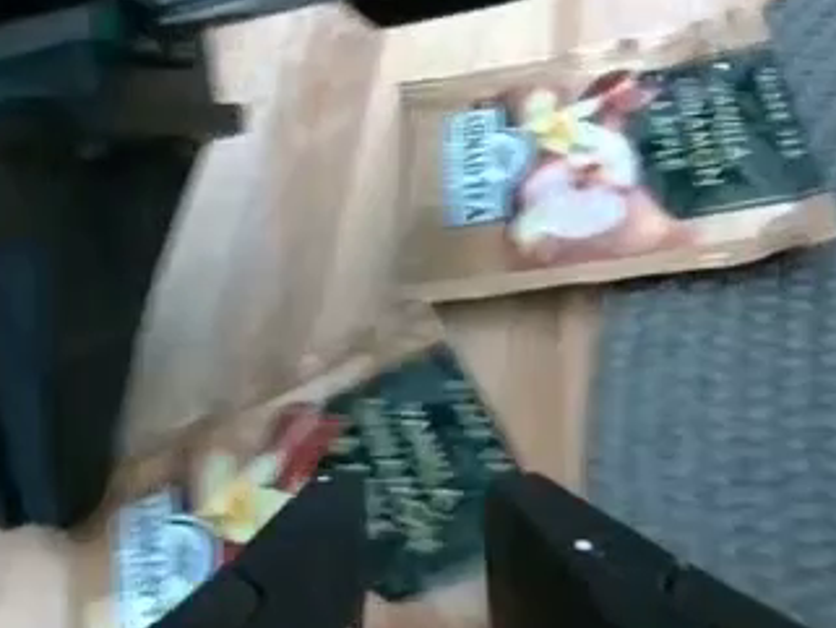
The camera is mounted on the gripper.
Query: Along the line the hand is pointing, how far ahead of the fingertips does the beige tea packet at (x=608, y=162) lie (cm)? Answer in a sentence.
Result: To be level with the beige tea packet at (x=608, y=162), the gripper must still advance 7.1 cm.
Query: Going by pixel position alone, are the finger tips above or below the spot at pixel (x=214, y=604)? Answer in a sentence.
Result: The finger tips appear above the spot at pixel (x=214, y=604) in the frame.
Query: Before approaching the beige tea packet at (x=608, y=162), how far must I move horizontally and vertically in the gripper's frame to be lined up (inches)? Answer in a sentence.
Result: The alignment correction needed for the beige tea packet at (x=608, y=162) in gripper coordinates is 1.6 in right and 1.2 in up.
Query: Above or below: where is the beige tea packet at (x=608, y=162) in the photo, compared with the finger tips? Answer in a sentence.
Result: In the photo, the beige tea packet at (x=608, y=162) is above the finger tips.
